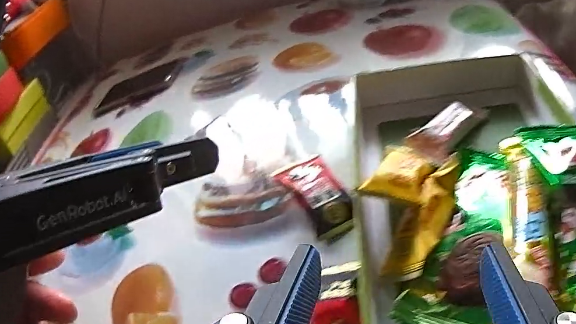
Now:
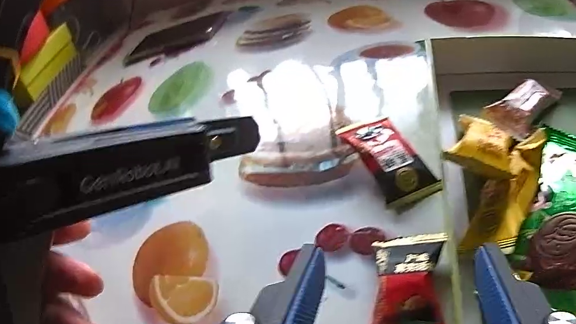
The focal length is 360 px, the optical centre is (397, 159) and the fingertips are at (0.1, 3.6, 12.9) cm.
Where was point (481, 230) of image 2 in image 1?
[398, 255]
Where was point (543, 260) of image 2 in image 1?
[455, 280]
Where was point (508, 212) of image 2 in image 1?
[417, 238]
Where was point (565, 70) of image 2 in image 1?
[494, 87]
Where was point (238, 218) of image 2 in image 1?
[195, 259]
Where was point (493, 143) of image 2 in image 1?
[403, 174]
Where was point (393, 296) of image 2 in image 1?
[322, 320]
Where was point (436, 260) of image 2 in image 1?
[356, 286]
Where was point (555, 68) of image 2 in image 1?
[484, 86]
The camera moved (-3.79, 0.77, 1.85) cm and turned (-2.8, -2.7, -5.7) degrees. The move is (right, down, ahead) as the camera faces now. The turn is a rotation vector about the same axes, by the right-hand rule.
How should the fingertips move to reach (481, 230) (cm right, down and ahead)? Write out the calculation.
Same point in image 1: (398, 255)
Lens distortion: small
Corrected for the turn = (398, 255) rotated by (2.8, 2.7, 5.7) degrees = (406, 237)
Parallax in x = 406 - 481 = -75 px
Pixels from centre = 406 - 397 = 9 px
Depth = (focal length · move right - pixels from centre · move ahead) / parallax = (360 · (-3.79) - 9 · 1.85) / (-75) = (-1364.4 - 16.65) / (-75) = -1381.05 / (-75) = 18.4 cm
Right of the camera ≈ 4.4 cm
Down from the camera ≈ 3.8 cm
From the fingertips = (right, down, depth) - fingertips = (4.4, 3.8, 18.4) - (0.1, 3.6, 12.9) = (4.3, 0.2, 5.5) cm
If I closed now, would that point be between the fingertips? no
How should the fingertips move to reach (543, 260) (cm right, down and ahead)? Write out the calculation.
Same point in image 1: (455, 280)
Lens distortion: too large to triangulate
Depth by eye ≈ 15.7 cm
Right of the camera ≈ 7.0 cm
Down from the camera ≈ 4.8 cm
From the fingertips = (right, down, depth) - fingertips = (7.0, 4.8, 15.7) - (0.1, 3.6, 12.9) = (6.9, 1.2, 2.8) cm
If I closed now, would that point be between the fingertips? no
